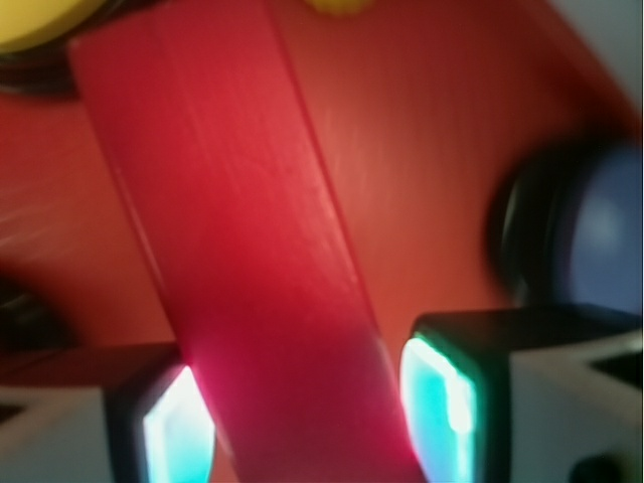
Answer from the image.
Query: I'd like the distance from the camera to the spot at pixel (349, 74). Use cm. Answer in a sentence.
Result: Looking through the camera, the spot at pixel (349, 74) is about 12.5 centimeters away.
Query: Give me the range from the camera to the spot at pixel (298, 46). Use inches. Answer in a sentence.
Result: The distance between the lens and the spot at pixel (298, 46) is 4.8 inches.
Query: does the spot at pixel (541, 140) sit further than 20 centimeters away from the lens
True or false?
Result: false
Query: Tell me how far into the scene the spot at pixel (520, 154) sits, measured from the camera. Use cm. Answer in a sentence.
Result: The camera is separated from the spot at pixel (520, 154) by 14.1 centimeters.
